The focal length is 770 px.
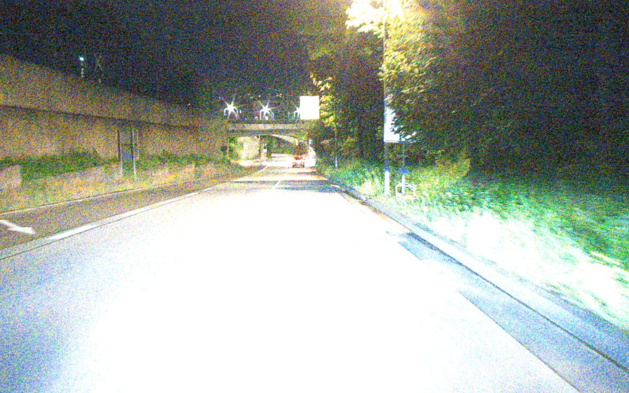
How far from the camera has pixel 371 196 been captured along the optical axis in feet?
94.1

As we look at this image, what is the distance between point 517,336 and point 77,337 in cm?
386

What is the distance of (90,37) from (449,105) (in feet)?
188

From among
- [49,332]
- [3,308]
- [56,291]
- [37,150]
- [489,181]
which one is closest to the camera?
[49,332]

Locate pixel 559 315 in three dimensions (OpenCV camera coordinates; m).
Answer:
(2.35, 1.08, 7.44)

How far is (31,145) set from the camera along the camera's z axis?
33534mm

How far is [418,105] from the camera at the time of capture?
16.2 m

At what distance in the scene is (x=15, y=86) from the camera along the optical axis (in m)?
32.1

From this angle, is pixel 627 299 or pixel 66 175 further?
pixel 66 175

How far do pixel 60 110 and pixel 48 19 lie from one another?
1025 inches

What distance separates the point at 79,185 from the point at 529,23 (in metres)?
21.8

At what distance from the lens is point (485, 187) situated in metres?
19.5

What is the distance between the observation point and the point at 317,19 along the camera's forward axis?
38.9 m

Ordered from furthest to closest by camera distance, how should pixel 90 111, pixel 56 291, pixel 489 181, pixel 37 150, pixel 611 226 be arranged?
pixel 90 111, pixel 37 150, pixel 489 181, pixel 611 226, pixel 56 291

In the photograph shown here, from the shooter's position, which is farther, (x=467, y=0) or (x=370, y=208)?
(x=370, y=208)

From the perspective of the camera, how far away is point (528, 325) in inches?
288

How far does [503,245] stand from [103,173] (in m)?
30.3

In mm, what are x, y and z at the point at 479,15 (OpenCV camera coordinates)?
(3665, -3816, 16900)

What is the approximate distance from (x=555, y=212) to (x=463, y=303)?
4714 mm

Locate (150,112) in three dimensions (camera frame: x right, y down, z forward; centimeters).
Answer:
(-1340, -653, 6278)

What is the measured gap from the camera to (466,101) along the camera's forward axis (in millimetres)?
18106

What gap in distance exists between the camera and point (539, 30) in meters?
15.0

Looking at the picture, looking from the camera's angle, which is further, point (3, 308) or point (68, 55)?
point (68, 55)
